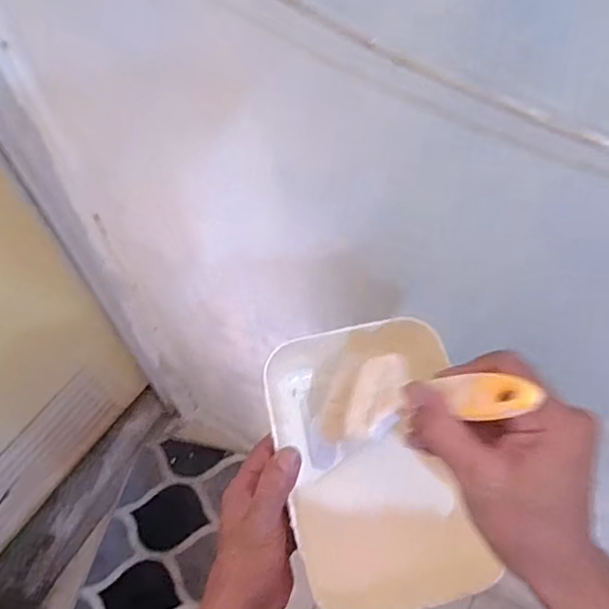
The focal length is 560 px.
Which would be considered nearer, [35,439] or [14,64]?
[14,64]

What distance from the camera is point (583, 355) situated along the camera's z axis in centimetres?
49.2

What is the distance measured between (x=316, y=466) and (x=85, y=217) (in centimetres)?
62.6

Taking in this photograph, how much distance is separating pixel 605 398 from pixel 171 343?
2.977 ft

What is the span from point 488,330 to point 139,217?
1.802 ft

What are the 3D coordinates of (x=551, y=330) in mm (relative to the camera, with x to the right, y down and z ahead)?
(216, 22, 487)

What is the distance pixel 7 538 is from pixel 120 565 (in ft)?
0.828

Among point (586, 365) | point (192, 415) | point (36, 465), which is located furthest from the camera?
point (192, 415)

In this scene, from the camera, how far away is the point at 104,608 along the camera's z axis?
4.067 feet

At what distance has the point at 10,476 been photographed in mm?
1109

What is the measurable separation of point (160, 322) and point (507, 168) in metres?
0.897

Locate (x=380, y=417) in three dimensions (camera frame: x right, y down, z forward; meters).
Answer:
(0.049, 0.073, 0.360)

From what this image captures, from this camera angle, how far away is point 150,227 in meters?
0.853

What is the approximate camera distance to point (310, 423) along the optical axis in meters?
0.473

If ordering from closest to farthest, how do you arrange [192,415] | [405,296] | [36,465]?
[405,296] < [36,465] < [192,415]

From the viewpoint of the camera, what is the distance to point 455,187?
1.459ft

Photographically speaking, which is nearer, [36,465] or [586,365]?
[586,365]

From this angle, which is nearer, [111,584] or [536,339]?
[536,339]

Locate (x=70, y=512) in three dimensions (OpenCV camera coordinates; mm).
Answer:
(-533, 474, 1270)

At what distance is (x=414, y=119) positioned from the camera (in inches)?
16.40

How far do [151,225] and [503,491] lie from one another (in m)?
0.687

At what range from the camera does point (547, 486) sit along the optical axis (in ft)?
0.921

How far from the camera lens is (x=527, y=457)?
0.922 feet
